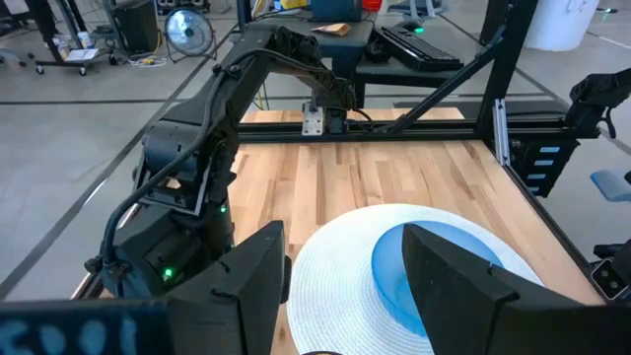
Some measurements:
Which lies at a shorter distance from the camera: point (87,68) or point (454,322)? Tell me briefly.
In the depth comparison of point (87,68) and point (454,322), the closer one is point (454,322).
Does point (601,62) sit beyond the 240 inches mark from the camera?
nope
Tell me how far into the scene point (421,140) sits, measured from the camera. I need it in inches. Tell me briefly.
Point (421,140) is at a depth of 30.8 inches.
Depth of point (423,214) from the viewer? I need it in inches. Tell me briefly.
The distance from the camera to point (423,214) is 22.9 inches.
